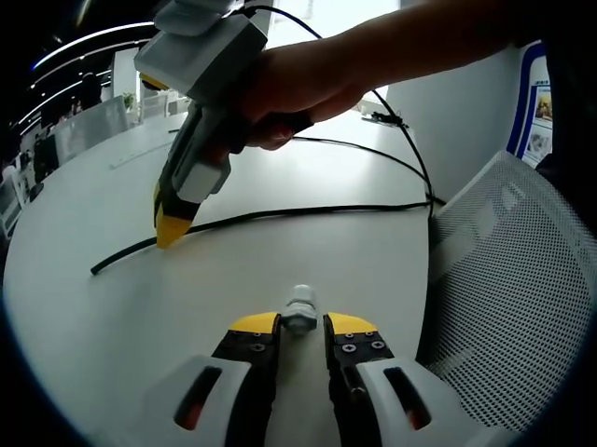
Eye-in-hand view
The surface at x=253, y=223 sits 20 cm from the camera.
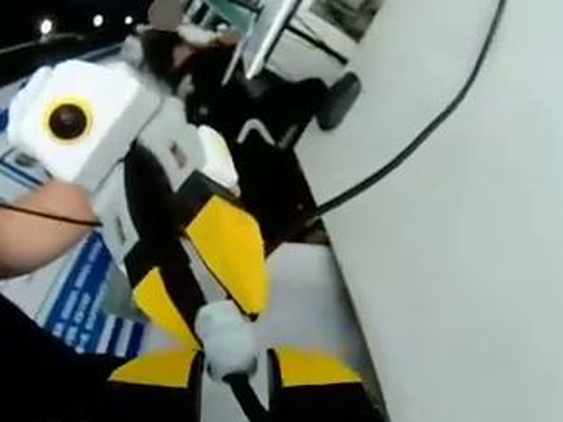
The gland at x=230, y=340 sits 11 cm from the camera.
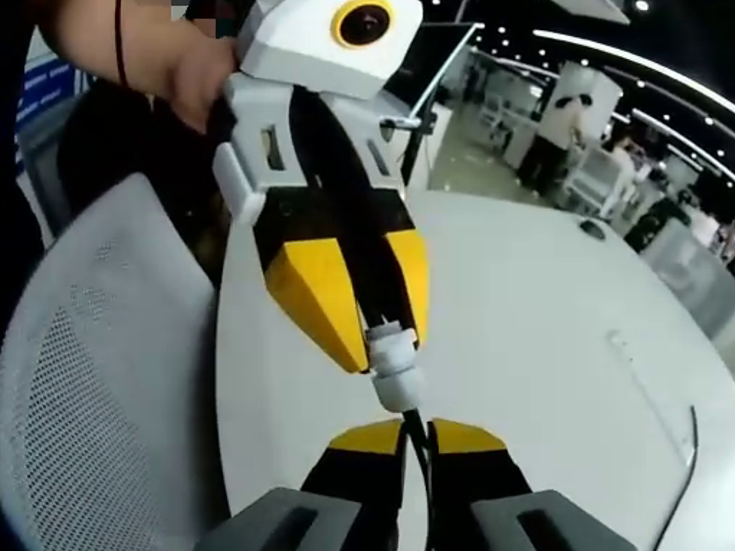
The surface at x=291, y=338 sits 31 cm from the camera.
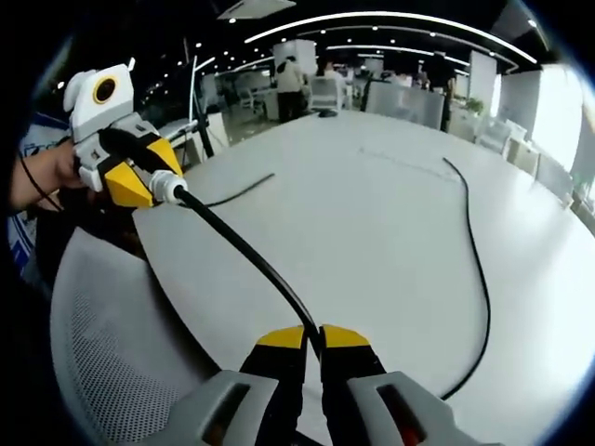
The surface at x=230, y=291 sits 24 cm from the camera.
